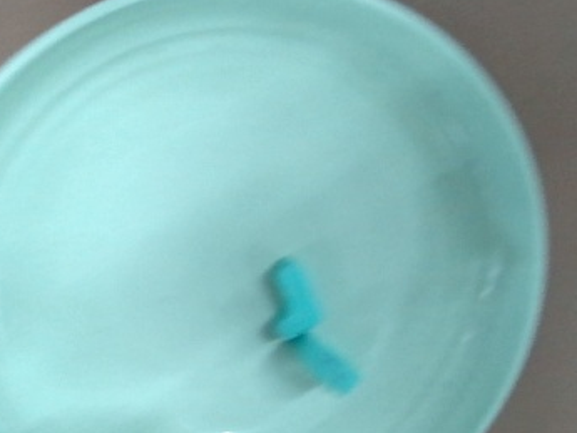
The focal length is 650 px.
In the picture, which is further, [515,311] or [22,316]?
[515,311]

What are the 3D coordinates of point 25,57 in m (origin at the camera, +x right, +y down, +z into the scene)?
(-0.066, -0.040, 0.160)

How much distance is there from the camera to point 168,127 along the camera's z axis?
7.66 inches

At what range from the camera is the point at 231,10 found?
0.180 m

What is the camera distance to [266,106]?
0.658 ft

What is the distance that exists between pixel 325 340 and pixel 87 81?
0.117 metres

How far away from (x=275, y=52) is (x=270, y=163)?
0.034m

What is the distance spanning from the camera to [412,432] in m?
0.238

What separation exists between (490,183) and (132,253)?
11.7 cm

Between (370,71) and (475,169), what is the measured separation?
47 millimetres

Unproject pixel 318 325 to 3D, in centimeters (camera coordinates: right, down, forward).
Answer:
(1.0, 3.8, 22.5)

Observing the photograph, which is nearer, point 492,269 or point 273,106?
point 273,106

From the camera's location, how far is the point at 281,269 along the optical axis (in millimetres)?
214

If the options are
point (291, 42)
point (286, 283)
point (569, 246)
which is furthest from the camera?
point (569, 246)

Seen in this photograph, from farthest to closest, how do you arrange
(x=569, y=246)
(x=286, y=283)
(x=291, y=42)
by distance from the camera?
(x=569, y=246) > (x=286, y=283) > (x=291, y=42)

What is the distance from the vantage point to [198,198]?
0.667 ft

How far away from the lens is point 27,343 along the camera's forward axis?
0.646 ft

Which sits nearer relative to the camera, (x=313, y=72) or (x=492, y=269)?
(x=313, y=72)

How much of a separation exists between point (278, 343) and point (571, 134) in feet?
0.418

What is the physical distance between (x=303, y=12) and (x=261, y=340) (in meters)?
0.107

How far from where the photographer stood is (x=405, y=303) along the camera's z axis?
0.231m

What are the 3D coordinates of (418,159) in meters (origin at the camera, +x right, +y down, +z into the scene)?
(0.042, -0.018, 0.215)

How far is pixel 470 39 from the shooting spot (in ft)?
0.714
